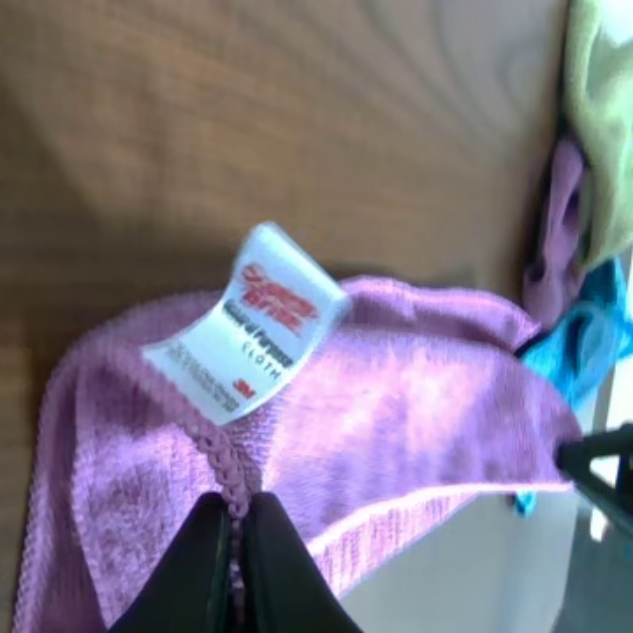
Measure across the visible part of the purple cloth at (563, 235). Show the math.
Actual size ~ 13.2 cm
Edges: (542, 325), (582, 156)
Apparent size = sqrt((582 - 542)**2 + (325 - 156)**2) = 174 px
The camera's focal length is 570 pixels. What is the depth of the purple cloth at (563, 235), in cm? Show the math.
Distance = focal length * actual size / apparent size = 570 * 13.2 / 174 = 43.2 cm
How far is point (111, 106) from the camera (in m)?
0.122
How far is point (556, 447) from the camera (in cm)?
29.5
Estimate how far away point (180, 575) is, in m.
0.065
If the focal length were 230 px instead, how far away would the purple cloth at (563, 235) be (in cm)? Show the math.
Distance = focal length * actual size / apparent size = 230 * 13.2 / 174 = 17.4 cm
